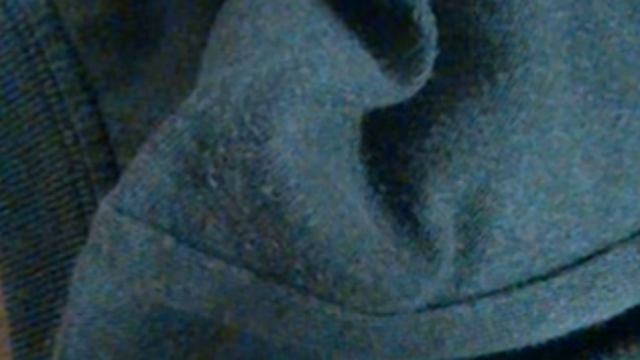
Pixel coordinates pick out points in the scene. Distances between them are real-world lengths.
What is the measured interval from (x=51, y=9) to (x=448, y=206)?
7.5cm

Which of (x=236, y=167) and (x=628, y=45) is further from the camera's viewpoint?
(x=628, y=45)

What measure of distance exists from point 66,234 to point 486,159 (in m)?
0.071

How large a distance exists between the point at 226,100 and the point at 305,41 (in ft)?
0.052

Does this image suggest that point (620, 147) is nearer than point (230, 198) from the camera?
No

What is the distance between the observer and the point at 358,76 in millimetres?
103

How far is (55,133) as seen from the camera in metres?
0.111

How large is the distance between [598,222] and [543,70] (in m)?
0.028

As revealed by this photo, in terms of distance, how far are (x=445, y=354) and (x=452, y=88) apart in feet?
0.144

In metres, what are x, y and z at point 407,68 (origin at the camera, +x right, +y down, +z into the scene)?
(0.014, -0.018, 0.108)

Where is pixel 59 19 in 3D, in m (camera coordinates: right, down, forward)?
(-0.045, -0.028, 0.114)

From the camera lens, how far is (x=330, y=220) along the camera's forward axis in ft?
0.323

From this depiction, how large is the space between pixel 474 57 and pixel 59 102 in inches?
2.76

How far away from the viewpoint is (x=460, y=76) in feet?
0.365

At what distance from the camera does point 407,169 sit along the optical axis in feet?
0.349

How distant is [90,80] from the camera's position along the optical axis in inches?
4.47

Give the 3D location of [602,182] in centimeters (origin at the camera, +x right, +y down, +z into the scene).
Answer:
(4.8, 0.1, 11.5)

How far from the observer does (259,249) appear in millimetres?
98

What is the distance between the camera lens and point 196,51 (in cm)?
11.5

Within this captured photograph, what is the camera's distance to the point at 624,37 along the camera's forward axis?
119 millimetres
